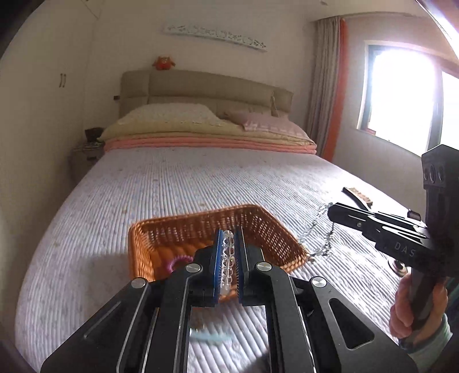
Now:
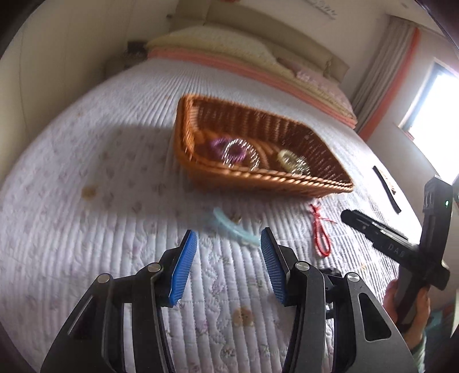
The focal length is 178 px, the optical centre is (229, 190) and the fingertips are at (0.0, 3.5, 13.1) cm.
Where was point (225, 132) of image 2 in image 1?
[177, 245]
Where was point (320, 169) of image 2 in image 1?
[274, 246]
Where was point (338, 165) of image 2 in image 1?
[288, 237]
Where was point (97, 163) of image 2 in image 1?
[86, 299]
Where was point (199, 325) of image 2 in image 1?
out of view
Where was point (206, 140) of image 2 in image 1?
[162, 262]
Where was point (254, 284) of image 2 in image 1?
[225, 369]
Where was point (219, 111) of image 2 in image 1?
[166, 228]
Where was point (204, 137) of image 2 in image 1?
[160, 257]
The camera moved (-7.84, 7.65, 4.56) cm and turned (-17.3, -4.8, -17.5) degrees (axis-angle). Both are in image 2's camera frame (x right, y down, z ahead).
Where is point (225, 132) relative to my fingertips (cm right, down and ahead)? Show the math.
In image 1: (177, 245)
Lens distortion: too large to triangulate
Depth by eye ≈ 30.8 cm
Right of the camera ≈ -0.8 cm
Down from the camera ≈ -10.5 cm
Offset = (right, down, depth) - fingertips = (-0.8, -10.5, 30.8) - (0.0, 3.5, 13.1) = (-0.8, -14.0, 17.7) cm
Is that point where the fingertips would close? no
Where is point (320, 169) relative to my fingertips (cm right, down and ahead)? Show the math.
In image 1: (274, 246)
Lens distortion: too large to triangulate
Depth by eye ≈ 31.3 cm
Right of the camera ≈ 17.9 cm
Down from the camera ≈ -4.0 cm
Offset = (right, down, depth) - fingertips = (17.9, -4.0, 31.3) - (0.0, 3.5, 13.1) = (17.9, -7.5, 18.2) cm
Is that point where the fingertips would close? no
